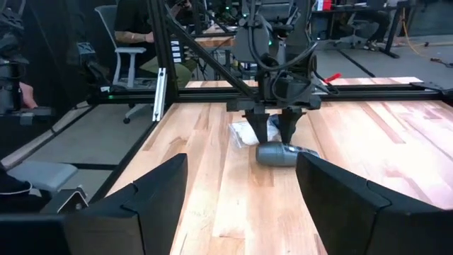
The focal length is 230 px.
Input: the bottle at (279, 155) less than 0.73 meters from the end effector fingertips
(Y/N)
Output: Y
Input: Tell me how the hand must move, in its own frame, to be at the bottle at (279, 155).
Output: 0.083 meters to the right, then 0.131 meters down, then 0.258 meters forward
